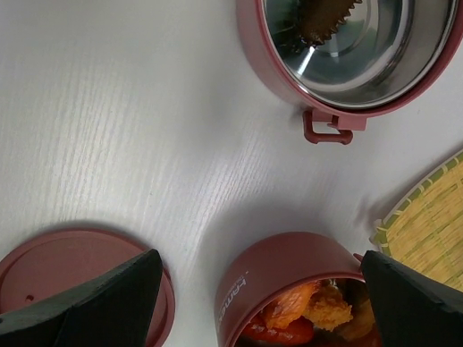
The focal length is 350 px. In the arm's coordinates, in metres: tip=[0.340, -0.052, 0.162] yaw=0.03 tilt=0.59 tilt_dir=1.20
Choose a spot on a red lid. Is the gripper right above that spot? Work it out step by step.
Red lid: pixel (59, 260)
Going straight down, the gripper lands at: (219, 179)
Gap right in the picture ≈ -0.130 m
Gap up in the picture ≈ -0.060 m
Picture right, in the arm's axes = (cos(yaw), sin(yaw)) = (cos(0.03), sin(0.03)) = (1.000, 0.030)
Picture up, in the arm's axes = (-sin(yaw), cos(yaw)) = (-0.030, 1.000)
Move = gap right × picture right + gap up × picture up = -0.130 × (1.000, 0.030) + (-0.060) × (-0.030, 1.000) = (-0.128, -0.064) m
Goal = tip + move = (0.340, -0.052) + (-0.128, -0.064) = (0.212, -0.116) m
Distance to move = √((-0.128)² + (-0.064)²) = 0.143 m
Lined up (within 0.02 m)? 0.143 ≥ 0.02, so no
